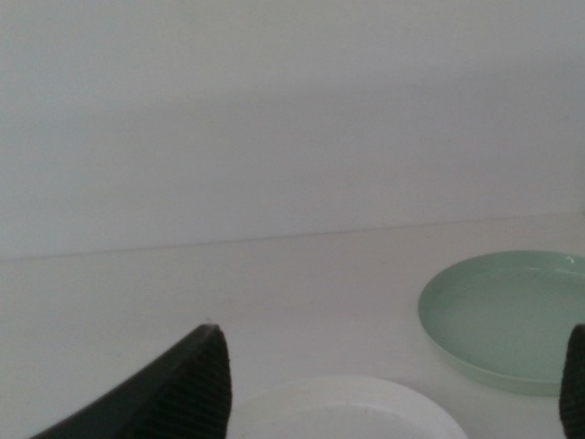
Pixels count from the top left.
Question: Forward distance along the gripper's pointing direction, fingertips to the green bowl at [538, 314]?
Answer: 31.3 centimeters

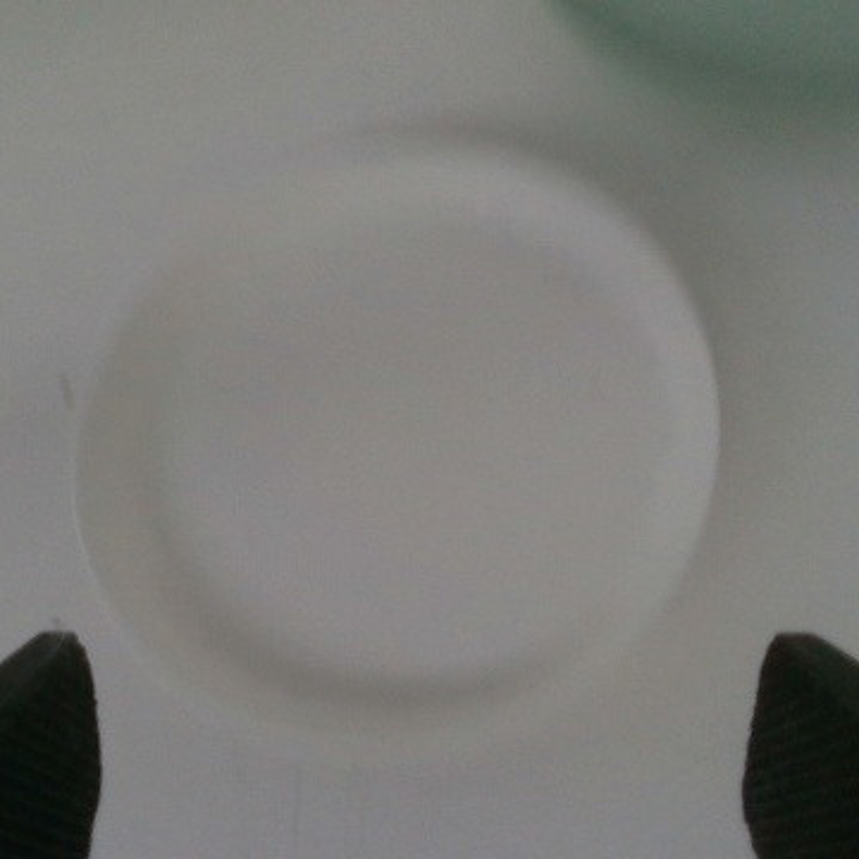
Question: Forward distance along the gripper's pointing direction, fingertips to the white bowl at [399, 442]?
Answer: 19.8 centimeters

